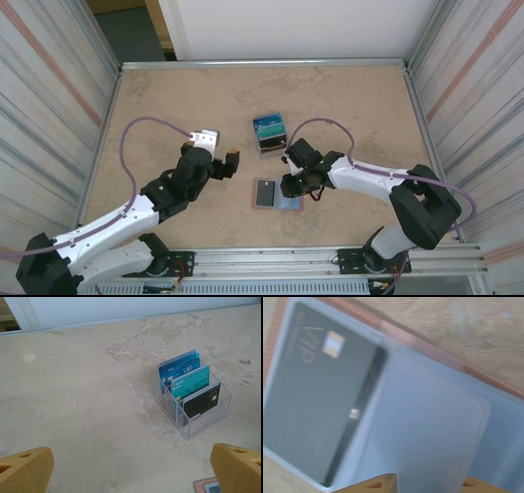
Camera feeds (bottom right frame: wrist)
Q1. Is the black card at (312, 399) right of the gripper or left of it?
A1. Left

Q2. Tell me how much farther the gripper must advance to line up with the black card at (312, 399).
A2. 0.042 meters

